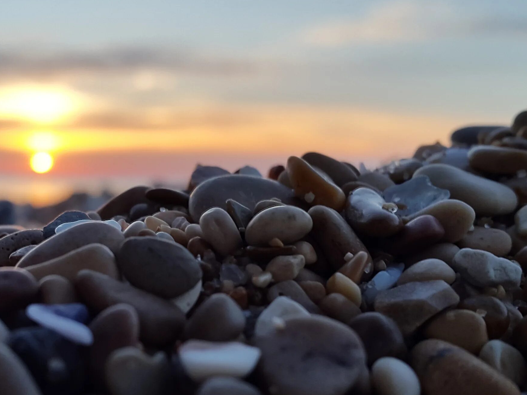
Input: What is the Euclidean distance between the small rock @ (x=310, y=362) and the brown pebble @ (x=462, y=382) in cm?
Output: 3.1 cm
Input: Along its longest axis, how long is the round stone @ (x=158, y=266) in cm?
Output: 1.7 cm
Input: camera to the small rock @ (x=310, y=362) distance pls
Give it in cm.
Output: 13.7 cm
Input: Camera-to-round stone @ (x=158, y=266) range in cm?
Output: 15.4 cm
